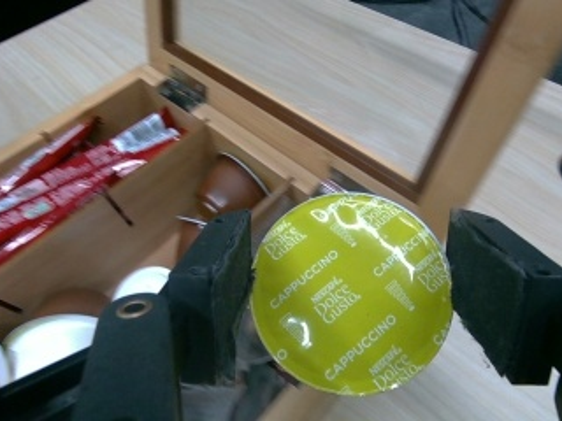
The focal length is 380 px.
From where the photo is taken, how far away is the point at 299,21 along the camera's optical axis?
1.348ft

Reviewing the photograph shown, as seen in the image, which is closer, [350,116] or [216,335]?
[216,335]

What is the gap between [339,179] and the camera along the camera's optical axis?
190 mm

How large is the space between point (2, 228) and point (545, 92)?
0.41 metres

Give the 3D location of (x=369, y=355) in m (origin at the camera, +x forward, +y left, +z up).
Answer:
(0.079, -0.019, -0.030)

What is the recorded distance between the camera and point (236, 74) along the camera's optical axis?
226 millimetres

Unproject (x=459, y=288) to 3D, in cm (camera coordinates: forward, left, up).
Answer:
(8.5, -4.1, -1.8)

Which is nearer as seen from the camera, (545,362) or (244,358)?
(545,362)

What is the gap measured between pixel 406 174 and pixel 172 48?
172mm

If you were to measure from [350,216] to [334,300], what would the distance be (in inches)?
0.79

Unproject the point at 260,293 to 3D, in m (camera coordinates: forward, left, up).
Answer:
(0.089, 0.004, -0.019)

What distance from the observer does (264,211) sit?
0.19 meters

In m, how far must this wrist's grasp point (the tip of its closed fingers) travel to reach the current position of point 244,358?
0.09

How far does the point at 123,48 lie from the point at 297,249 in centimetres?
40.8

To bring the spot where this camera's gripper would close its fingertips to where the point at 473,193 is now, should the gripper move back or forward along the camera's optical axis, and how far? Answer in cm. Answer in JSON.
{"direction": "forward", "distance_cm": 3.6}

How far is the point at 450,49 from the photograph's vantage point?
362 millimetres

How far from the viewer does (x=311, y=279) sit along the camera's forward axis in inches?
3.38

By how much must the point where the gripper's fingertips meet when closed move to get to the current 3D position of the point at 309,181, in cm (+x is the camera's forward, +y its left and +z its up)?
(8.6, 0.4, 2.1)

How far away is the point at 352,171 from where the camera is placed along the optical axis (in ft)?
0.60

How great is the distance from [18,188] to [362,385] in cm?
21.9

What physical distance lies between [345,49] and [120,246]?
0.28m

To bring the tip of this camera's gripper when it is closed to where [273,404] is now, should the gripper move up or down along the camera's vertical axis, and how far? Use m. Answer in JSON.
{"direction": "down", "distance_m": 0.067}

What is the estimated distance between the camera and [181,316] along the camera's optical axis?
0.215 feet

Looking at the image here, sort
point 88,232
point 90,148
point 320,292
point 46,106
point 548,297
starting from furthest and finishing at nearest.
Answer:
point 46,106
point 90,148
point 88,232
point 320,292
point 548,297

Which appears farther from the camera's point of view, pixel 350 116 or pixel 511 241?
pixel 350 116

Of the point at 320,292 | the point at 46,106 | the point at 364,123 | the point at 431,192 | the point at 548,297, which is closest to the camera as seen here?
the point at 548,297

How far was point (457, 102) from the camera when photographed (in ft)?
0.45
